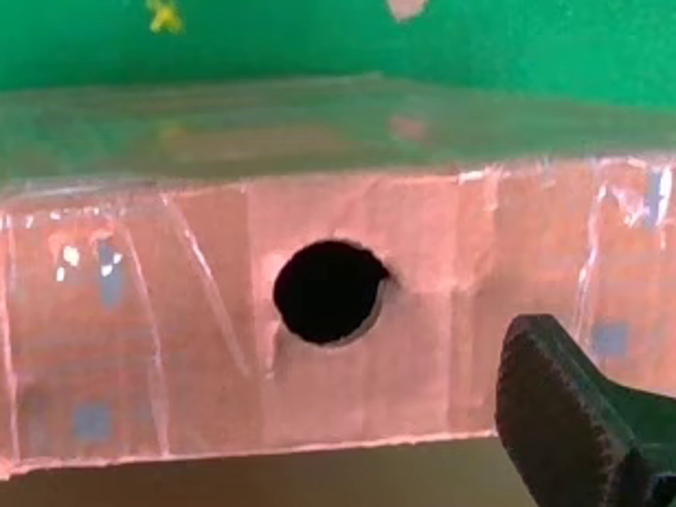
**Question:** Estimate how far from the lens the spot at (560, 29) is.
**Answer:** About 41.1cm

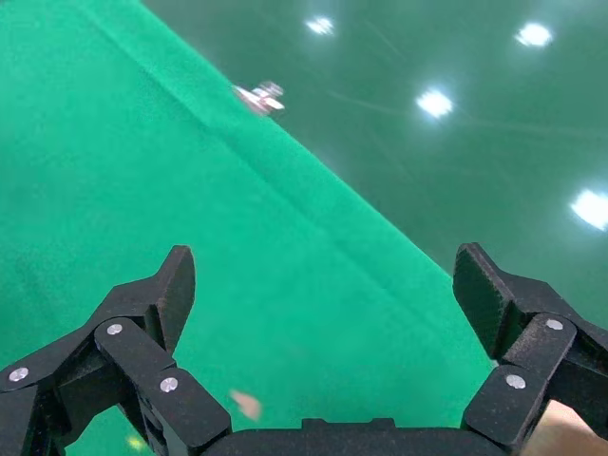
**Question:** Estimate how far from the lens the spot at (55, 247) is.
**Answer:** About 52.9cm

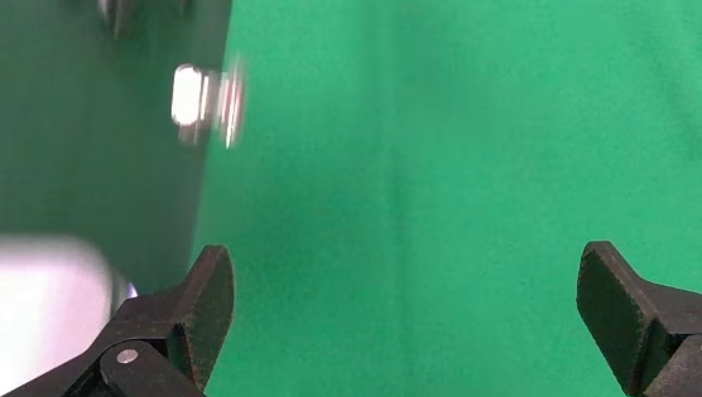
**Question:** Estimate how far from the lens the spot at (503, 88) is.
**Answer:** About 51.6cm

